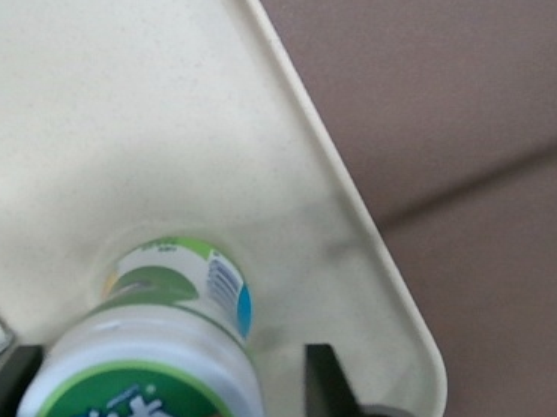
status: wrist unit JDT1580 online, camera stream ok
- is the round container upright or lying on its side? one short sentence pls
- It's standing upright.
- For the surface at x=539, y=368 and the surface at x=42, y=9, how much farther from the camera is the first, in cm?
- 4.4 centimetres.
- what depth is the cream tray at pixel x=27, y=72 at
Answer in cm.
- 18.1 centimetres.
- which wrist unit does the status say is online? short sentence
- The wrist unit online is JDT1580.
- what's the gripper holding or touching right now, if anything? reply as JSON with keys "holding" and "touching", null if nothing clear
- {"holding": null, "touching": null}
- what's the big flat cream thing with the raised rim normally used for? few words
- carrying or holding items
